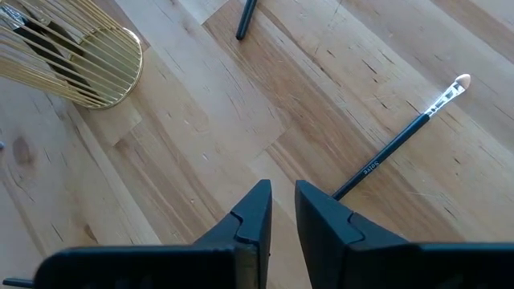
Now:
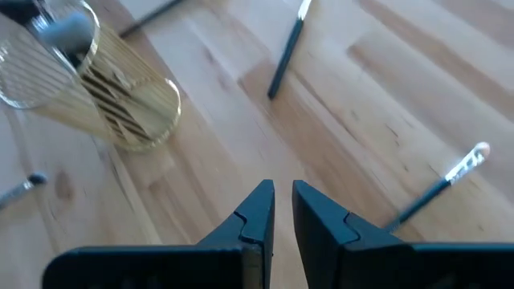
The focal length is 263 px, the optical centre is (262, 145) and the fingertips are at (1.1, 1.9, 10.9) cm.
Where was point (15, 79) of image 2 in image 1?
out of view
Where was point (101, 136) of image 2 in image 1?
[57, 95]
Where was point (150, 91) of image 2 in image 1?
[103, 43]
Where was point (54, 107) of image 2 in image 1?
out of view
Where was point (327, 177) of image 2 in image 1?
[302, 121]
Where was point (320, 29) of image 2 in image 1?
out of view
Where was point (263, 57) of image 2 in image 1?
out of view
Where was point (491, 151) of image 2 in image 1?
[472, 81]
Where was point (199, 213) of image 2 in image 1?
[172, 168]
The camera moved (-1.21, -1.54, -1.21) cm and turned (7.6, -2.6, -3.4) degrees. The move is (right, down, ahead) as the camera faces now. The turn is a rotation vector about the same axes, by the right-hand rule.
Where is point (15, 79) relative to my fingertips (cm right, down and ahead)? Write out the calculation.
Match in image 1: out of view, so can't triangulate
Depth by eye ≈ 17.6 cm
Right of the camera ≈ -16.7 cm
Down from the camera ≈ -4.5 cm
From the fingertips = (right, down, depth) - fingertips = (-16.7, -4.5, 17.6) - (1.1, 1.9, 10.9) = (-17.8, -6.4, 6.7) cm
Would the fingertips close on that exact spot? no
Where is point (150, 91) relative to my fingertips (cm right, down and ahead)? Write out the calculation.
Match in image 1: (103, 43)
Lens distortion: small
With the camera's turn undone = (103, 43) rotated by (-7.6, 2.6, 3.4) degrees = (130, 75)
Parallax in x = 130 - 150 = -20 px
Pixels from centre = 130 - 262 = -132 px
Depth = (focal length × move right - pixels from centre × move ahead) / parallax = (263 × (-1.21) - (-132) × (-1.21)) / (-20) = (-318.23 - 159.72) / (-20) = -477.95 / (-20) = 23.9 cm
Right of the camera = (x - centre x) × depth / focal length = (150 - 262) × 23.9 / 263 = -10.2 cm
Down from the camera = (y - centre y) × depth / focal length = (91 - 145) × 23.9 / 263 = -4.9 cm
From the fingertips = (right, down, depth) - fingertips = (-10.2, -4.9, 23.9) - (1.1, 1.9, 10.9) = (-11.3, -6.8, 13.0) cm
Would the fingertips close on that exact spot? no
